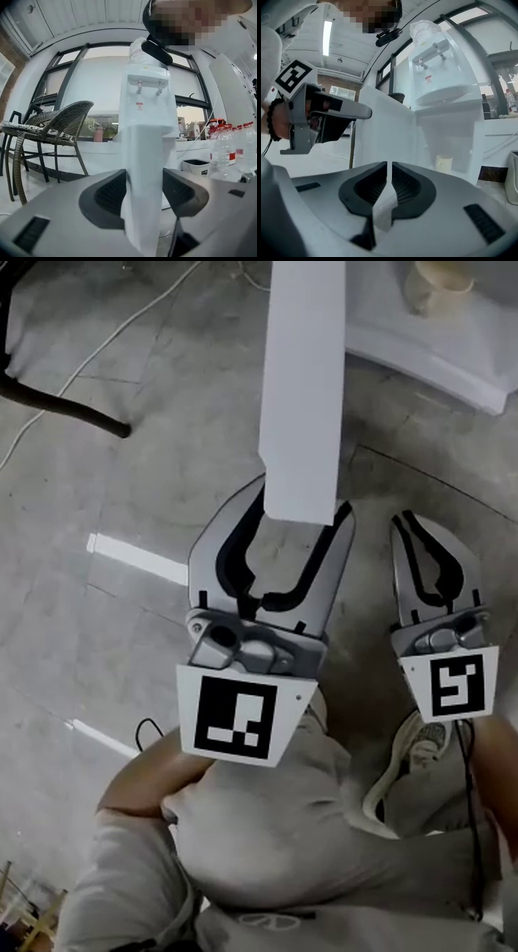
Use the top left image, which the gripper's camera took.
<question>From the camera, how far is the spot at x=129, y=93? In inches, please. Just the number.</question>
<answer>16.5</answer>
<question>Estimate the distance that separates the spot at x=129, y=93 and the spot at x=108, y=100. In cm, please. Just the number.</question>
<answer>81.4</answer>
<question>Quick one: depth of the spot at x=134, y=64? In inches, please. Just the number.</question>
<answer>16.9</answer>
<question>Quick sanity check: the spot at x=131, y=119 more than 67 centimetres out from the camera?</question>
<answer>Nope</answer>
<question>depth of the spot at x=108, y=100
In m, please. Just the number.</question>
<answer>1.148</answer>
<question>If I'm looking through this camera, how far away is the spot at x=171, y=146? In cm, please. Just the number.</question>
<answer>34.4</answer>
